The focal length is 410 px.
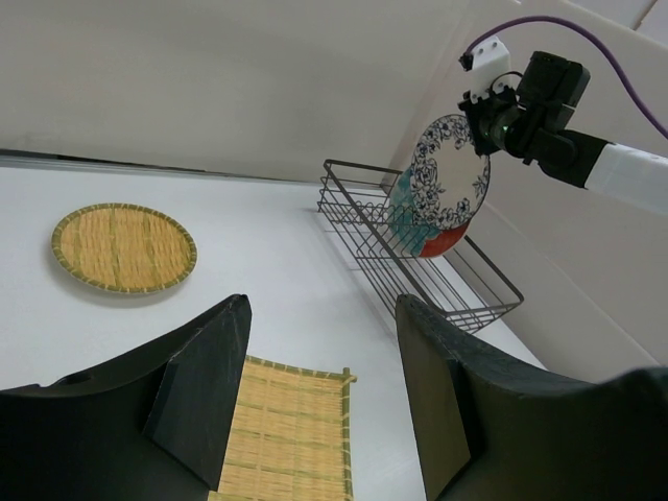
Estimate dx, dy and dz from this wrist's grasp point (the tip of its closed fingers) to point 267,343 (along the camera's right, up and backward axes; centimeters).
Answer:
(-8.7, -10.1, -39.9)

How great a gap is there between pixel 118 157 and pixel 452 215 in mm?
596

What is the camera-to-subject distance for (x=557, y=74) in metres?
0.470

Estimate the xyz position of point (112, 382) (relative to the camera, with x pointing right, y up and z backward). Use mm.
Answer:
(-39, -22, -70)

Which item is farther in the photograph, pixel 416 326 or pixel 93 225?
pixel 93 225

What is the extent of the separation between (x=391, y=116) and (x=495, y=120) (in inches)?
19.38

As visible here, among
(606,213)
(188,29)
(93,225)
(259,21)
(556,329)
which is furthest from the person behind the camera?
(556,329)

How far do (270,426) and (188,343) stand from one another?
1.335 feet

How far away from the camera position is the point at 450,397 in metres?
0.079

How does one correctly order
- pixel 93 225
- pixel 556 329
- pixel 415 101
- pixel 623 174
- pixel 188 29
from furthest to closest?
pixel 415 101, pixel 556 329, pixel 188 29, pixel 93 225, pixel 623 174

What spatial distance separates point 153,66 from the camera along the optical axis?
2.095 ft

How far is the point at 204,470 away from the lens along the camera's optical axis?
9.9 centimetres

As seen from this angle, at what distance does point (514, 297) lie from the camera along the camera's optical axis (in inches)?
34.88

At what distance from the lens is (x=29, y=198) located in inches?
21.97

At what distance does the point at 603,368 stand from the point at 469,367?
2.823 ft

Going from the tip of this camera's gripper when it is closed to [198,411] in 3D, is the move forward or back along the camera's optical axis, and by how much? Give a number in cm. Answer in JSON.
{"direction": "back", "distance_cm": 5.4}

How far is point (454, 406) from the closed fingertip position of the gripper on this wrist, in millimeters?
79

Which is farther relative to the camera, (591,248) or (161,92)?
(591,248)

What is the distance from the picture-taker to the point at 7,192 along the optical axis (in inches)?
21.68

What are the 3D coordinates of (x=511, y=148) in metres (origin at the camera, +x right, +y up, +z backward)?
(0.222, 0.137, -0.516)

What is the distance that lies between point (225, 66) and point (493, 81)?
0.439 metres

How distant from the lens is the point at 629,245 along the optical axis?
28.20 inches

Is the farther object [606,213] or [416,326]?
[606,213]

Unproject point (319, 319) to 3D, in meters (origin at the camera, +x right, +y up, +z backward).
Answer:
(-0.026, -0.097, -0.626)

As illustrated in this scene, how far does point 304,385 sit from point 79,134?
535mm

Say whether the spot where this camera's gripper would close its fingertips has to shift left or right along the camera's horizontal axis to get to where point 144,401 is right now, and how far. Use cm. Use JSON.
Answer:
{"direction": "left", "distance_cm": 2.7}

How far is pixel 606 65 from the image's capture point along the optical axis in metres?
0.708
